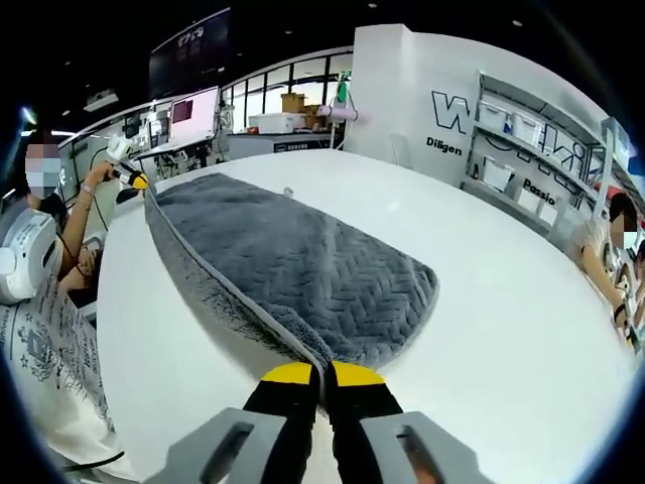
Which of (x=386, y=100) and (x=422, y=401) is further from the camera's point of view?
(x=386, y=100)

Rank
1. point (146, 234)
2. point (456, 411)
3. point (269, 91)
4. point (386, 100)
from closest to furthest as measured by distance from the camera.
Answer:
point (456, 411) < point (146, 234) < point (386, 100) < point (269, 91)

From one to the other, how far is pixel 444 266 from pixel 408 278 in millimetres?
96

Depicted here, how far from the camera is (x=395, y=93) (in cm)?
194.0

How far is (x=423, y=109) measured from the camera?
6.229 ft

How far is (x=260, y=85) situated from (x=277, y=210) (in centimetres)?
589.9

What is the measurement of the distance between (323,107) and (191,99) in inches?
64.72

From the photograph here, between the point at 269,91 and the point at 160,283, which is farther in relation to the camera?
the point at 269,91

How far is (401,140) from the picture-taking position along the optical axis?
117.5 cm

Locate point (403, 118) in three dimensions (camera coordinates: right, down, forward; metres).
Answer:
(1.001, -1.741, 2.091)

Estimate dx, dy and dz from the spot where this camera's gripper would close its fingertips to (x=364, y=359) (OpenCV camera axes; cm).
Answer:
(2.4, 3.0, 3.6)

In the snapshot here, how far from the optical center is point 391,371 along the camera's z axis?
0.544 ft

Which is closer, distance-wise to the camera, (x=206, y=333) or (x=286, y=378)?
(x=286, y=378)

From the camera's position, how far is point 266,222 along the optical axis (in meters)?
0.349

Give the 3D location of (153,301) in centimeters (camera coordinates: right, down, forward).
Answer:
(-20.6, 5.3, 19.5)

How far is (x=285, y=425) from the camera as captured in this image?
5.4 centimetres

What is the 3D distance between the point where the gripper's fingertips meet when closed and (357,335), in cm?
6.8

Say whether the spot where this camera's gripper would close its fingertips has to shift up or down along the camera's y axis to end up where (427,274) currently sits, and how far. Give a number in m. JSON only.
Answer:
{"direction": "up", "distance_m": 0.033}

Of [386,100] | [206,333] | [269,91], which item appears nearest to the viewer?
[206,333]

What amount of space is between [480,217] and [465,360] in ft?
1.815

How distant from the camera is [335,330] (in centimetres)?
19.2

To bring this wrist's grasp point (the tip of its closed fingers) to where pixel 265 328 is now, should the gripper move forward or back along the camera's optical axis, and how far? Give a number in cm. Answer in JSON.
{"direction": "forward", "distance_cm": 2.3}

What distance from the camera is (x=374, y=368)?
163 mm

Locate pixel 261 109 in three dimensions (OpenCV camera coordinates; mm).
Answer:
(-1587, -3848, 4344)

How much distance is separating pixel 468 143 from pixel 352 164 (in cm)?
201.5

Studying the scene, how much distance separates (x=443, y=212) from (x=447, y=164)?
2.189 m

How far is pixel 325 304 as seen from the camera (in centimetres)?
21.6
